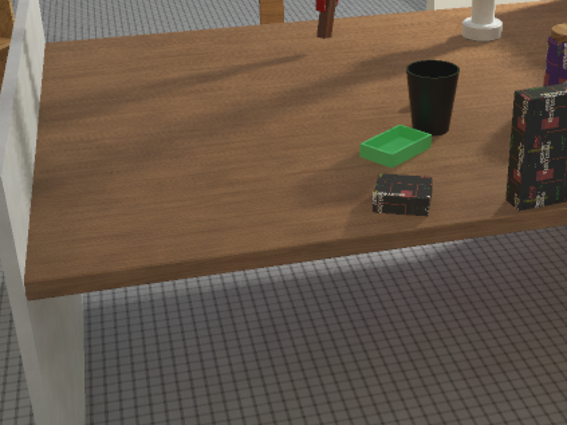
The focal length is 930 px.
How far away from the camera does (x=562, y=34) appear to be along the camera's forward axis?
5.349 ft

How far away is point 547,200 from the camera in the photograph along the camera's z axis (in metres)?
1.339

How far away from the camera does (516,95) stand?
1.279 metres

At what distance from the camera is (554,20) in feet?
7.008

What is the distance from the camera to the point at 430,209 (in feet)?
4.421

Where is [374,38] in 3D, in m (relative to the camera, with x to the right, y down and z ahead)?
(0.203, -0.389, 2.061)

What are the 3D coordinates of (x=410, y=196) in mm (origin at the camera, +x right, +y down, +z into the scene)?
(183, -23, 1324)

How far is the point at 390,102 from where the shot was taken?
5.646 feet

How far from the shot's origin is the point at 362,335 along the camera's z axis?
6.880ft

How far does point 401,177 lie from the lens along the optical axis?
54.27 inches

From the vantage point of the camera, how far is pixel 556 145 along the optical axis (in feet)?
4.263

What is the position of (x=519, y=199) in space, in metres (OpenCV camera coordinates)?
(0.340, -0.019, 1.323)
